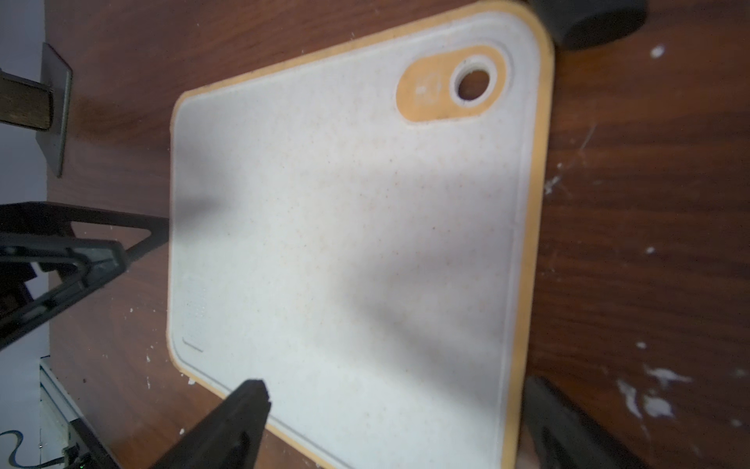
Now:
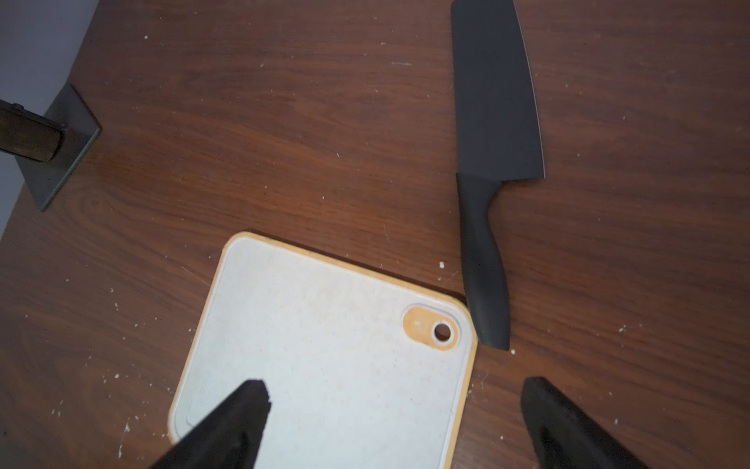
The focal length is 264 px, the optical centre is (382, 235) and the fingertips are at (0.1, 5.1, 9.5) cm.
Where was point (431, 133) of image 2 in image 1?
out of view
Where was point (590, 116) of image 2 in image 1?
out of view
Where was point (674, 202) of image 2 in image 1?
out of view
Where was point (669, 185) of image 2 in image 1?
out of view
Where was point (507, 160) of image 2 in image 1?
out of view
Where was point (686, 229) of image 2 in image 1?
out of view
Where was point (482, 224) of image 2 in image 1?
out of view
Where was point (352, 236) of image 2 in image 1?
[304, 17]
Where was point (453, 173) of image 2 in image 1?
out of view
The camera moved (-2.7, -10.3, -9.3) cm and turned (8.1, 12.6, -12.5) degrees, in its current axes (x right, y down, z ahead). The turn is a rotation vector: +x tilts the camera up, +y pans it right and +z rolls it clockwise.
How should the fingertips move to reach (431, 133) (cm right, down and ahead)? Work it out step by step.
Same point in image 1: out of view, so can't triangulate
Depth ≈ 24.3 cm
Right of the camera ≈ 4.6 cm
Down from the camera ≈ -8.7 cm
Offset = (right, down, depth) - fingertips = (4.6, -8.7, 24.3) - (0.1, 5.1, 9.5) = (4.5, -13.8, 14.8) cm
Between the fingers? no
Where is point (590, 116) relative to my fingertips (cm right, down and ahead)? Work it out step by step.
Same point in image 1: out of view, so can't triangulate
Depth ≈ 21.0 cm
Right of the camera ≈ 16.6 cm
Down from the camera ≈ -8.9 cm
Offset = (right, down, depth) - fingertips = (16.6, -8.9, 21.0) - (0.1, 5.1, 9.5) = (16.5, -14.0, 11.5) cm
Between the fingers? no
